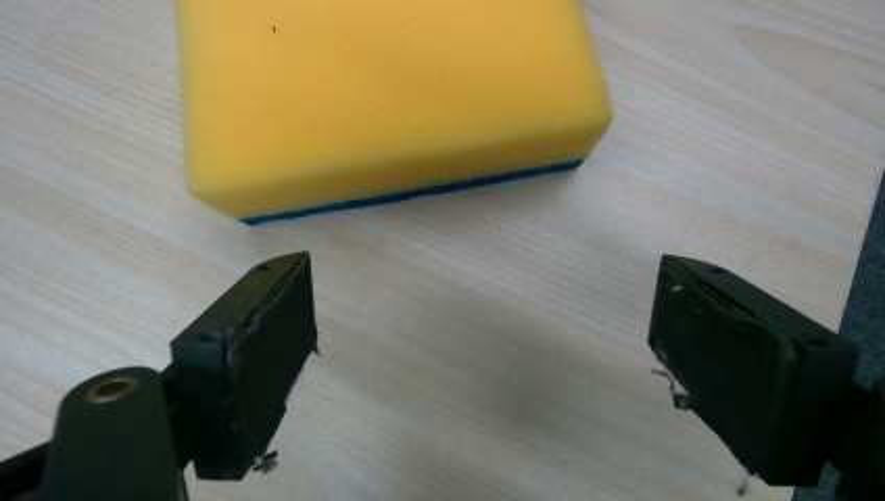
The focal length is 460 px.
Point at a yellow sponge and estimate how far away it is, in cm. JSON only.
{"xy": [366, 101], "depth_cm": 11.8}
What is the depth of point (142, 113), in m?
0.156
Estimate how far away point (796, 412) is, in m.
0.062
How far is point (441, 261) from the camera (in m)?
0.143
